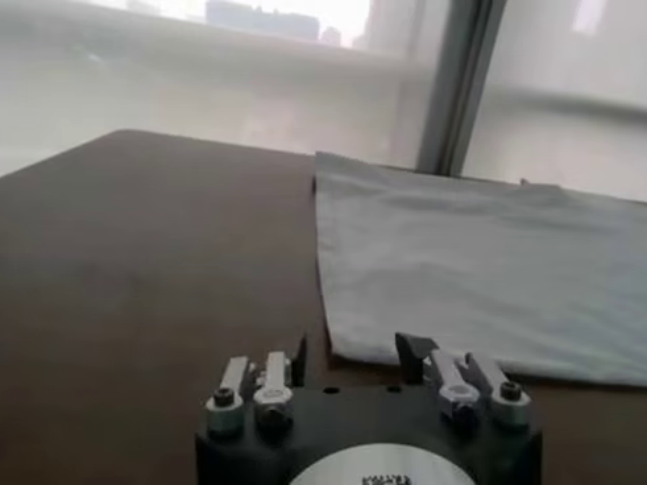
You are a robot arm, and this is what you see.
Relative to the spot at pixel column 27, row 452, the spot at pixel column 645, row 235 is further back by 313mm.
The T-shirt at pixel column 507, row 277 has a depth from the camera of 345mm.
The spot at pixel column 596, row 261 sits 396mm from the camera.
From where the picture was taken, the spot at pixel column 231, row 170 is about 500mm away.
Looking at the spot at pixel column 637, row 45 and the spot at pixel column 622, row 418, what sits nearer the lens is the spot at pixel column 622, row 418.
